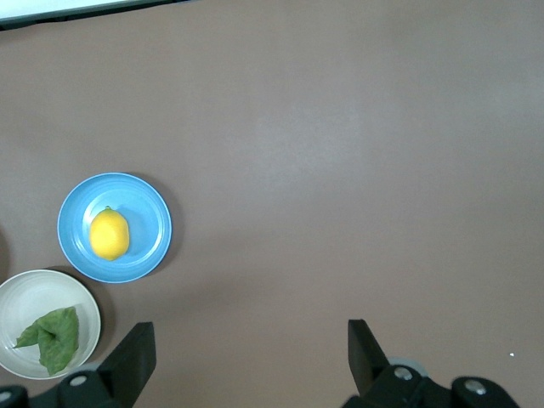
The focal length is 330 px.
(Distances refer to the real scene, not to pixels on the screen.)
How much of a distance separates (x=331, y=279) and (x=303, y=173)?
21.1 cm

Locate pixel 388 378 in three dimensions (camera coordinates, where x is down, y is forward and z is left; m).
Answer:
(0.055, 0.103, -0.036)

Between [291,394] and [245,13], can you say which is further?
[291,394]

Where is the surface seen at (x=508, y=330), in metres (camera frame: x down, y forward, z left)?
(0.257, 0.671, -0.483)

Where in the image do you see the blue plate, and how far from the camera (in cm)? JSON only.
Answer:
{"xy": [154, 204], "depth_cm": 60.2}

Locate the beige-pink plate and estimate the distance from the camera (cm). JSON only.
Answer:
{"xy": [26, 297], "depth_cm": 59.7}

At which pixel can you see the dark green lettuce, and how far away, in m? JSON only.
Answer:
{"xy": [52, 338], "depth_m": 0.588}

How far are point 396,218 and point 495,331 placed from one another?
0.319 metres

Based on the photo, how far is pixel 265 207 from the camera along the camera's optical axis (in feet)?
2.053

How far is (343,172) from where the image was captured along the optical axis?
63.3cm

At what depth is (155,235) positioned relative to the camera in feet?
1.989

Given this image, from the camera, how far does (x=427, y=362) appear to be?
66.2cm

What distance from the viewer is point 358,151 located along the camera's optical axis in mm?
633

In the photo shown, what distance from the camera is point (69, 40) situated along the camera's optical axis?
0.589 m

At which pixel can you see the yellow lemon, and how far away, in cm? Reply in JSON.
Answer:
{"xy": [109, 235], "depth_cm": 54.7}

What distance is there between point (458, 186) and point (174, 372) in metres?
0.665

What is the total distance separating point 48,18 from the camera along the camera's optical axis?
0.581 metres

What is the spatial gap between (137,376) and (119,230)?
47.6cm

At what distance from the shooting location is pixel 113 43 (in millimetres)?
594

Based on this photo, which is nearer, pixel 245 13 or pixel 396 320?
pixel 245 13
